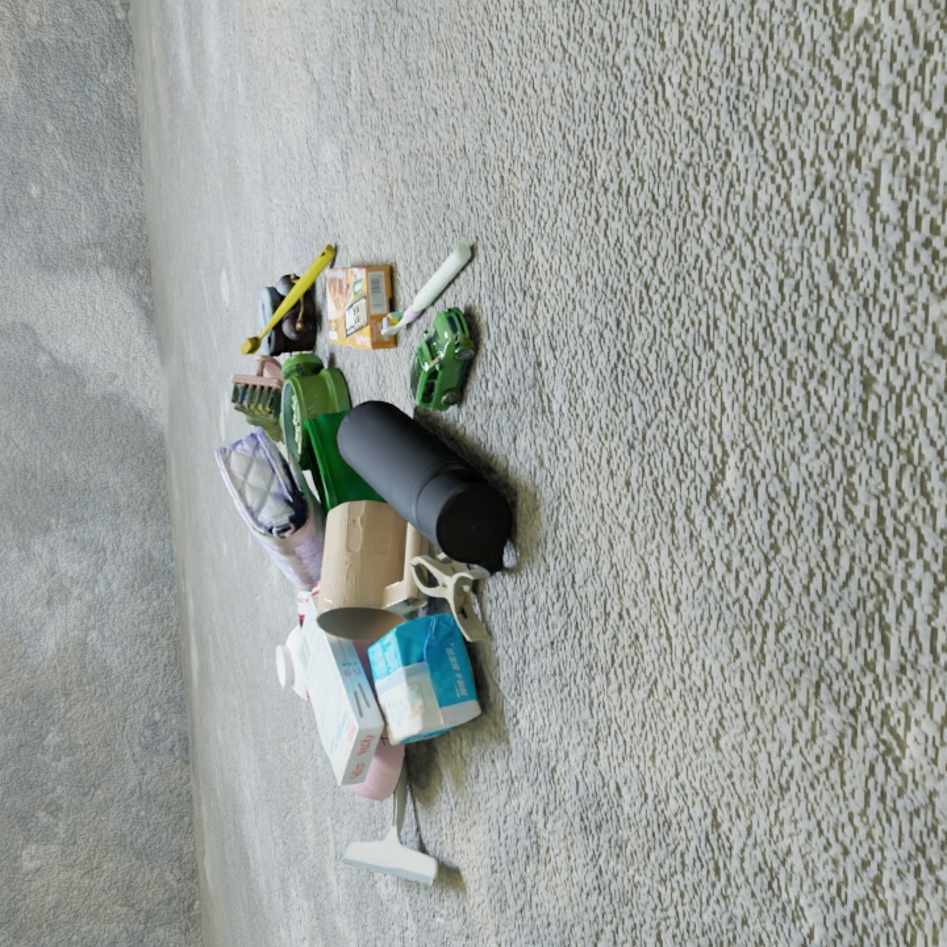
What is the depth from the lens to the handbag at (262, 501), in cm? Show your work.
Opposite edges: (232, 442), (315, 587)
Real size across the view ≈ 17.4 cm
Size in the image = sqrt((315 - 232)^2 + (587 - 442)^2) = 167 px
Focal length ≈ 1210 px
Distance from the camera = focal length * real size / size in the image = 1210 * 17.4 / 167 = 126.1 cm
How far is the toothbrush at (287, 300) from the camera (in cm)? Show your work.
Opposite edges: (335, 246), (244, 353)
Real size across the view ≈ 15.5 cm
Size in the image = sqrt((335 - 244)^2 + (353 - 246)^2) = 140 px
Distance from the camera = focal length * real size / size in the image = 1210 * 15.5 / 140 = 134.0 cm
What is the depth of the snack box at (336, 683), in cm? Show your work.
Opposite edges: (299, 602), (361, 782)
Real size across the view ≈ 17.4 cm
Size in the image = sqrt((361 - 299)^2 + (782 - 602)^2) = 190 px
Distance from the camera = focal length * real size / size in the image = 1210 * 17.4 / 190 = 110.8 cm
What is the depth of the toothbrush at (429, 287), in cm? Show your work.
Opposite edges: (472, 246), (384, 337)
Real size across the view ≈ 10.2 cm
Size in the image = sqrt((472 - 384)^2 + (337 - 246)^2) = 127 px
Distance from the camera = focal length * real size / size in the image = 1210 * 10.2 / 127 = 97.2 cm
